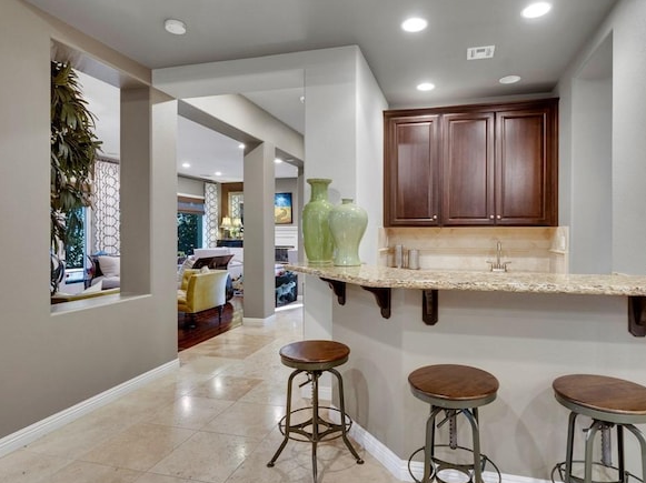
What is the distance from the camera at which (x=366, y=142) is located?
10.9 feet

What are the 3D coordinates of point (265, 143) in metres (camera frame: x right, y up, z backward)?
(-0.78, 1.32, -5.56)

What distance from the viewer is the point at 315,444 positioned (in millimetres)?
2092

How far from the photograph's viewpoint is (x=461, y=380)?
1.72 meters

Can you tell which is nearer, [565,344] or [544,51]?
[565,344]

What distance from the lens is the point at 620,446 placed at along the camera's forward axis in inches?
66.0

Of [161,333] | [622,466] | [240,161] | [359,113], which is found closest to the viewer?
[622,466]

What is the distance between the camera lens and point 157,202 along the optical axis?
3639 millimetres

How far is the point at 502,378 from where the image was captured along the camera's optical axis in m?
1.98

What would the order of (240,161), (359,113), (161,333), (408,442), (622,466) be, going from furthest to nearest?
1. (240,161)
2. (161,333)
3. (359,113)
4. (408,442)
5. (622,466)

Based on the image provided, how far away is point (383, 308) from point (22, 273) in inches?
85.8

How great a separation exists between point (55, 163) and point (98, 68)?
84 centimetres

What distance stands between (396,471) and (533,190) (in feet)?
9.51

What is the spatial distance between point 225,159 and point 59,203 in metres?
5.71

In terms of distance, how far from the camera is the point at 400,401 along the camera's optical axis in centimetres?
214

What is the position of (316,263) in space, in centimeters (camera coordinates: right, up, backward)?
(-4, -14, -257)

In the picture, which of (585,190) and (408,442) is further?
(585,190)

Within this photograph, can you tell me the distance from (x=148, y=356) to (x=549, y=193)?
3.91 m

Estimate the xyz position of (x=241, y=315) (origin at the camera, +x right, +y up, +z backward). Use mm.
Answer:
(-1278, -1178, -6485)

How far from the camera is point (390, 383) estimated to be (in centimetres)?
220

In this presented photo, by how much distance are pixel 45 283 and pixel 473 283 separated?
8.55 ft

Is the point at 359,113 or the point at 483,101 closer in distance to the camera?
the point at 359,113

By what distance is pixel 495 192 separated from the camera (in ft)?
12.9
